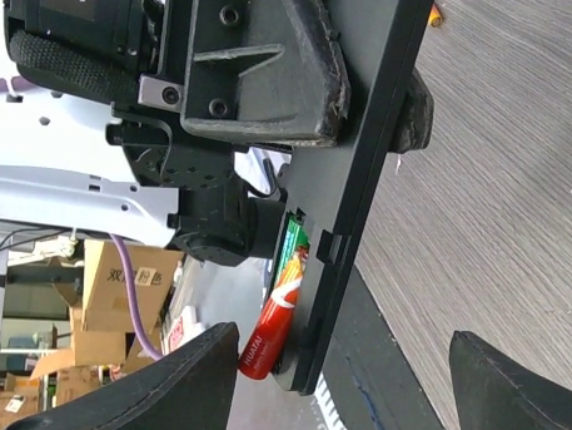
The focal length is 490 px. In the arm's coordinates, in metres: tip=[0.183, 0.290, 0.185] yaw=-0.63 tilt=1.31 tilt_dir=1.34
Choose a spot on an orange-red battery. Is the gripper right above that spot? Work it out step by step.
Orange-red battery: at (265, 344)
Spot straight below the gripper: (343, 334)
Gap right in the image ≈ -0.008 m
Gap up in the image ≈ -0.004 m
Image right, in the arm's axes = (cos(yaw), sin(yaw)) = (cos(-0.63), sin(-0.63)) = (0.808, -0.589)
Image up, in the arm's axes = (-sin(yaw), cos(yaw)) = (0.589, 0.808)
Move = gap right × image right + gap up × image up = -0.008 × (0.808, -0.589) + (-0.004) × (0.589, 0.808) = (-0.009, 0.001) m
Target = tip + move = (0.183, 0.290) + (-0.009, 0.001) = (0.174, 0.291) m
Distance to move = √((-0.009)² + 0.001²) = 0.009 m
Lined up (within 0.02 m)? 0.009 < 0.02, so yes
